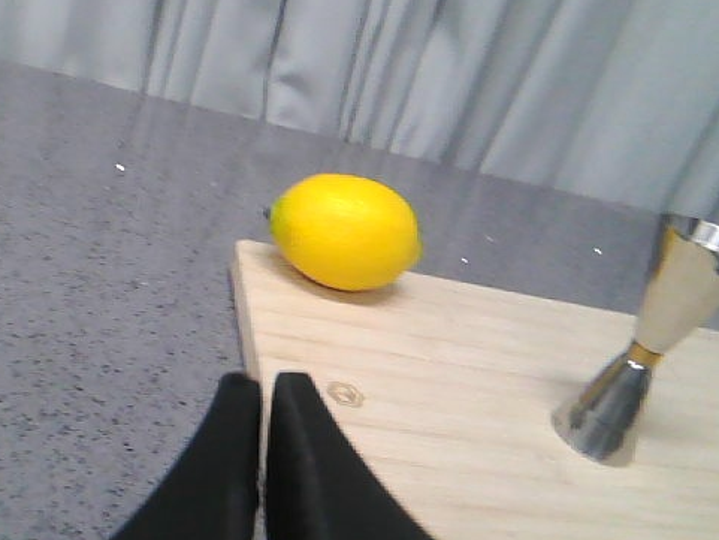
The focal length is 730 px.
If this photo were printed on clear film and viewed from the back, would the jigger be on the right or left of the lemon?
=> left
Which direction, left or right in the image, do you nudge the lemon to move it nearer the jigger?
=> right
